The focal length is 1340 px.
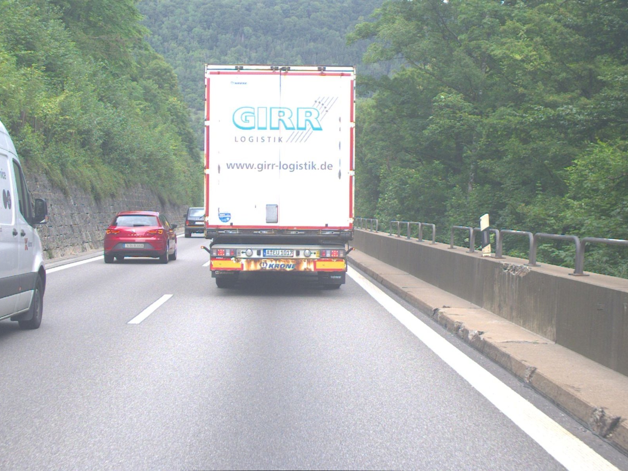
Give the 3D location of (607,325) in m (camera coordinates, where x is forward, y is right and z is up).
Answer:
(12.28, 2.67, -0.81)

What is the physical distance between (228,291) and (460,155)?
152 feet

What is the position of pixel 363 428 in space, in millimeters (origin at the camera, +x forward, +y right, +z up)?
(9410, 344, -1341)

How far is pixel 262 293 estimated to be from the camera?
2380 centimetres

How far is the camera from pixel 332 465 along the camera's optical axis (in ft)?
26.3

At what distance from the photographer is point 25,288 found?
14771 millimetres

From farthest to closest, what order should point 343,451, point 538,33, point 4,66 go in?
point 538,33
point 4,66
point 343,451

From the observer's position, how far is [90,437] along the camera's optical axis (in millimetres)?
8869

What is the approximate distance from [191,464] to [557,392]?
3.95 meters

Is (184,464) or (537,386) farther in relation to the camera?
(537,386)

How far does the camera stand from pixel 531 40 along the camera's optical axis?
4856 cm

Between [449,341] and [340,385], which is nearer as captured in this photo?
[340,385]

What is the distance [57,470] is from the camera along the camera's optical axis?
7805 millimetres

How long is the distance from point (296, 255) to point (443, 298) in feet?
9.22

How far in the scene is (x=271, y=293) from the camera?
2394 cm

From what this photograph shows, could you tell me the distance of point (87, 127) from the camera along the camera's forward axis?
154 feet

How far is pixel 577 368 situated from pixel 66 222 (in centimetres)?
2978

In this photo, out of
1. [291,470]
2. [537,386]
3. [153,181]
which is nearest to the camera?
[291,470]

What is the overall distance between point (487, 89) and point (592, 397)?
168ft

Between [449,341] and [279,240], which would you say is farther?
[279,240]

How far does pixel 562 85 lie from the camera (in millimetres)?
41757

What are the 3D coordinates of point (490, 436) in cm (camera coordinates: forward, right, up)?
(915, 119, -136)

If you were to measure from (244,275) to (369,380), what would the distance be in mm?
12655
